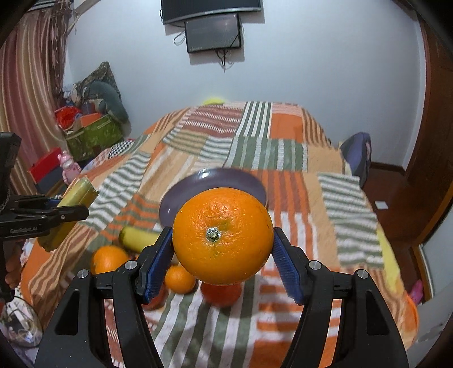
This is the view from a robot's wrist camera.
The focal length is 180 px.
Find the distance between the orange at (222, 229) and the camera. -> about 0.092 metres
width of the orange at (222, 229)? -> about 0.061 metres
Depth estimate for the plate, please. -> about 0.358 metres
